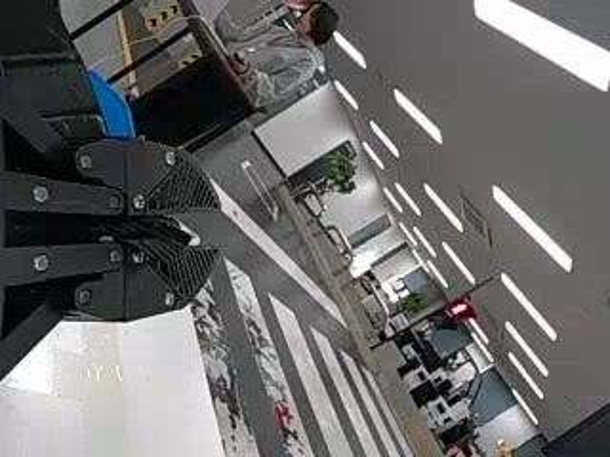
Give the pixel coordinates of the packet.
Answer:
[153,231]

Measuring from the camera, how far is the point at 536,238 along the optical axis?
4.28m

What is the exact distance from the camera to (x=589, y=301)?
4010 millimetres

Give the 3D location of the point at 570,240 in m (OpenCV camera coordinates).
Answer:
(2.530, 0.120, 3.683)

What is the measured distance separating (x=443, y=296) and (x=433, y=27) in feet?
19.24

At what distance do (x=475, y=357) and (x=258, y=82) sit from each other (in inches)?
389.29

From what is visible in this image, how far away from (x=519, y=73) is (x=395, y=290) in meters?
5.85

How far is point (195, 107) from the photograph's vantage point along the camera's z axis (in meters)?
1.95

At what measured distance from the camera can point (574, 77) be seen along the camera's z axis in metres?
2.48

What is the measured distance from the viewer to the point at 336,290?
24.120 feet

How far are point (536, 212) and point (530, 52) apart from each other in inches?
73.35

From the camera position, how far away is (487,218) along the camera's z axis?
18.332 feet

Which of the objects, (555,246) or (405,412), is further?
(405,412)

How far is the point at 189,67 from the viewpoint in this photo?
1.86 metres

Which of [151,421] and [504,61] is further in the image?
[504,61]

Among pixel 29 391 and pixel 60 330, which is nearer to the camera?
pixel 29 391

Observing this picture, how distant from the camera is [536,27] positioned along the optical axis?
8.076ft

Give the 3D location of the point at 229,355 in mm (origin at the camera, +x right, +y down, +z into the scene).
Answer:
(-445, 761, 2544)
